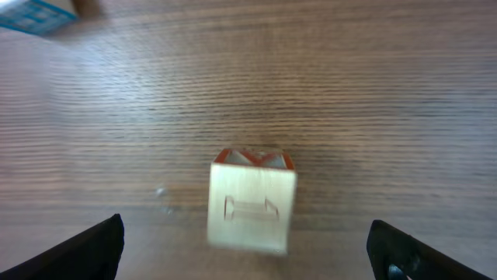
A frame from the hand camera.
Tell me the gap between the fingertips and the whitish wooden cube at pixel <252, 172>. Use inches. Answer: 1.0 inches
